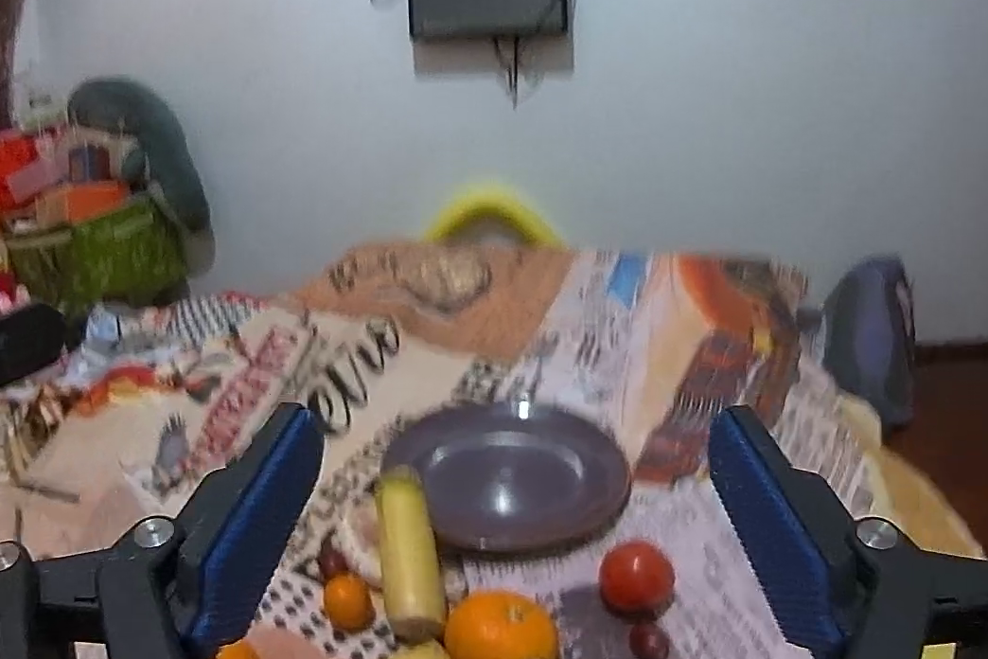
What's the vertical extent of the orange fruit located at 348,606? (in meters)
0.024 m
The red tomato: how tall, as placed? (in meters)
0.035 m
